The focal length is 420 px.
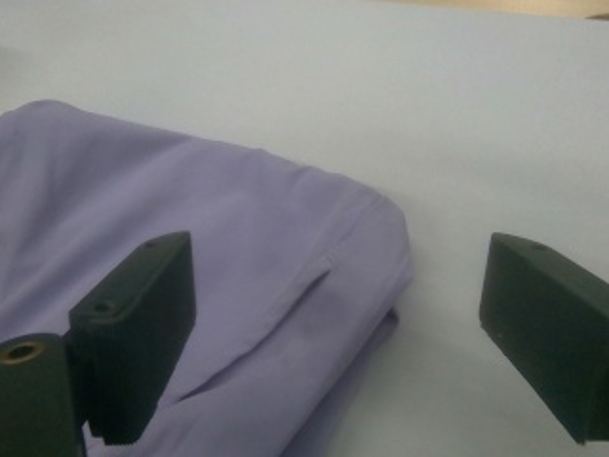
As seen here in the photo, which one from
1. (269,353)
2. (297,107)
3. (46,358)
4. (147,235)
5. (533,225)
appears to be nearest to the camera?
(46,358)

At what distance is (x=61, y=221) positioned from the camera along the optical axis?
18.2cm

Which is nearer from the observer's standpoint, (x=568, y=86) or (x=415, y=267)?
(x=415, y=267)

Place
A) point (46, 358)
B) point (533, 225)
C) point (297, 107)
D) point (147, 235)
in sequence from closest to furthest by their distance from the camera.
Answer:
1. point (46, 358)
2. point (533, 225)
3. point (147, 235)
4. point (297, 107)

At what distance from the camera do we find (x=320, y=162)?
0.645 feet

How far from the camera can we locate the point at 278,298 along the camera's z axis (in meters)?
0.138

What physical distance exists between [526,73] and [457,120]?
44 millimetres

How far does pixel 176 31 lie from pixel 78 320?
0.919 feet

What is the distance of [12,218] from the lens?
17.8cm

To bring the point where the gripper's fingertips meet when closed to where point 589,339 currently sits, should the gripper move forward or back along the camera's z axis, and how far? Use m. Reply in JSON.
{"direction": "back", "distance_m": 0.044}

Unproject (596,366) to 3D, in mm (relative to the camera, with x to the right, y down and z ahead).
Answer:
(47, 22, 67)

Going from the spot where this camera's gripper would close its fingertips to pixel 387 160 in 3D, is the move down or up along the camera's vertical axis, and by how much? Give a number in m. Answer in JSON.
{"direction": "up", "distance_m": 0.037}

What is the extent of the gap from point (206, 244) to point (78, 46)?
241 mm

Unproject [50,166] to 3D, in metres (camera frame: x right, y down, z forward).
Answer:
(-0.113, -0.028, 0.182)

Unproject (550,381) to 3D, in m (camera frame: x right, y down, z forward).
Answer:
(0.046, 0.029, 0.078)

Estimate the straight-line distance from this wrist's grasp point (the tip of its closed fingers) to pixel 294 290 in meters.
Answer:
0.027

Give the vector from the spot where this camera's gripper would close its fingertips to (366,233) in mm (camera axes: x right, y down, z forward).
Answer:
(12, -5, 22)

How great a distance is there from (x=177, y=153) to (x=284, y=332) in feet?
0.355

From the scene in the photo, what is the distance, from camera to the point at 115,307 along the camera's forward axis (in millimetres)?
67

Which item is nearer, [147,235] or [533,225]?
[533,225]

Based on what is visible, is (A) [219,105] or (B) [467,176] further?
(A) [219,105]

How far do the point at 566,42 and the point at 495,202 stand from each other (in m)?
0.107

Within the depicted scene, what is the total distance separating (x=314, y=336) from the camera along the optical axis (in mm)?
119

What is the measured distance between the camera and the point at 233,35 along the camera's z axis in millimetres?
272

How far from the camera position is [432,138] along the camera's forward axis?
19.1 centimetres

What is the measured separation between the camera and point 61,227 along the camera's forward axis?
0.593 feet

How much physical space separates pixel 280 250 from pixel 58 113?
125mm
